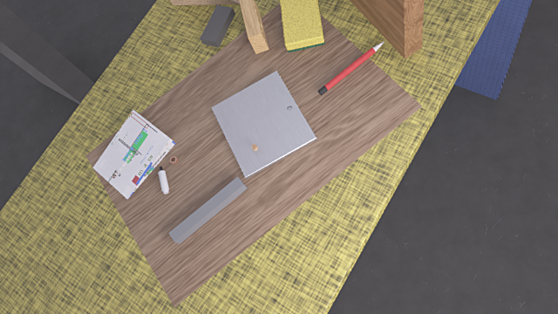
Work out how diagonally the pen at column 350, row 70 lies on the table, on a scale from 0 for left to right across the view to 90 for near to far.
37°.
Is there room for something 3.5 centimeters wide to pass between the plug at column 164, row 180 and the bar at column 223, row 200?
Yes.
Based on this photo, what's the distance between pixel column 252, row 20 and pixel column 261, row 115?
17.7 centimeters.
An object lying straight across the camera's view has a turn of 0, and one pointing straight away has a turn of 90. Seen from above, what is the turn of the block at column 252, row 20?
78°.
